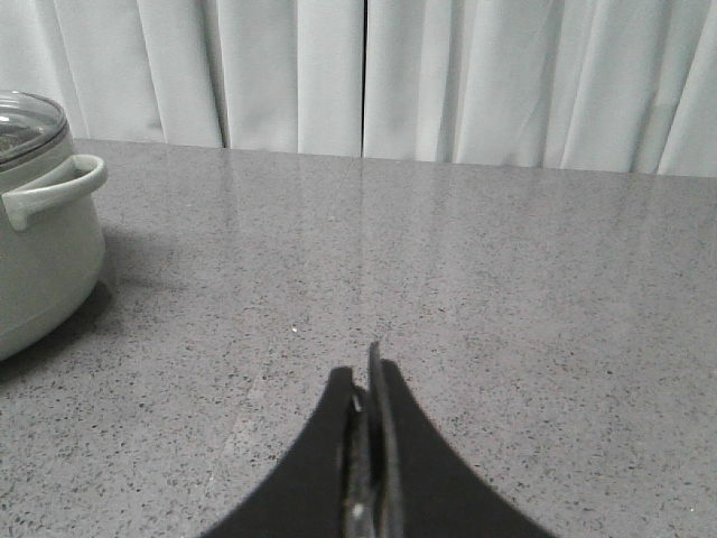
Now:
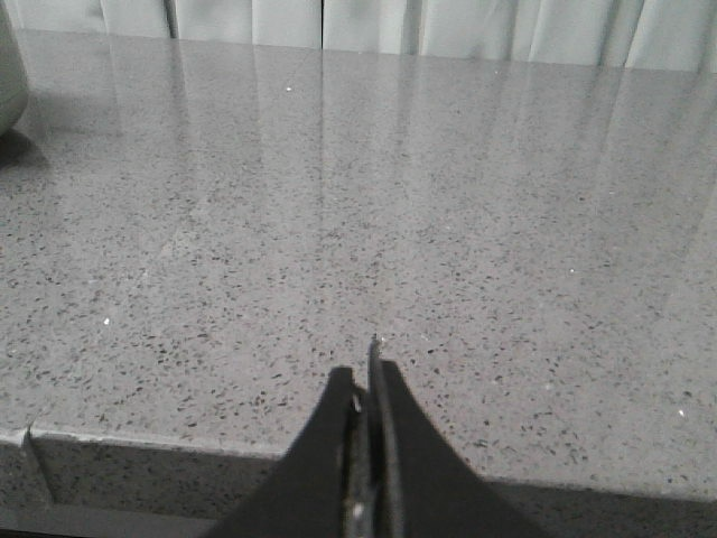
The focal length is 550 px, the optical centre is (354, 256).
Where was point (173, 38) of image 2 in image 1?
[225, 148]
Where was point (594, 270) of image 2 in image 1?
[621, 473]
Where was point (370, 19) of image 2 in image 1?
[407, 130]
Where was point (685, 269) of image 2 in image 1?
[707, 471]
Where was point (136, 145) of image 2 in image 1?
[197, 301]
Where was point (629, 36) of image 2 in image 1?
[661, 144]
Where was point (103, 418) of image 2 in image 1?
out of view
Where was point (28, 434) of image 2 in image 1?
out of view
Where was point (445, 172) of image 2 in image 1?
[479, 332]
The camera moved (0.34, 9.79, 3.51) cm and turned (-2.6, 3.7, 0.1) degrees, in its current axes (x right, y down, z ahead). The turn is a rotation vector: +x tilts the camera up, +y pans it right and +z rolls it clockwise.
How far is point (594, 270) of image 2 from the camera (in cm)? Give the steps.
Same point in image 1: (621, 473)
Lens distortion: small
With the camera's turn undone = (621, 473) rotated by (2.6, -3.7, -0.1) degrees = (575, 439)
Shift in y = 439 − 270 = 169 px
Pixels from centre = 439 − 256 = 183 px
Depth = (focal length × move down − pixels from centre × move ahead) / shift = (550 × 9.79 − 183 × 3.51) / 169 = (5384.5 − 642.33) / 169 = 4742.17 / 169 = 28.1 cm
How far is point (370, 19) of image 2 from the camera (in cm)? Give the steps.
Same point in image 1: (407, 130)
Lens distortion: small
With the camera's turn undone = (407, 130) rotated by (2.6, -3.7, -0.1) degrees = (371, 104)
Shift in y = 104 − 19 = 85 px
Pixels from centre = 104 − 256 = -152 px
Depth = (focal length × move down − pixels from centre × move ahead) / shift = (550 × 9.79 − (-152) × 3.51) / 85 = (5384.5 − (-533.52)) / 85 = 5918.02 / 85 = 69.6 cm
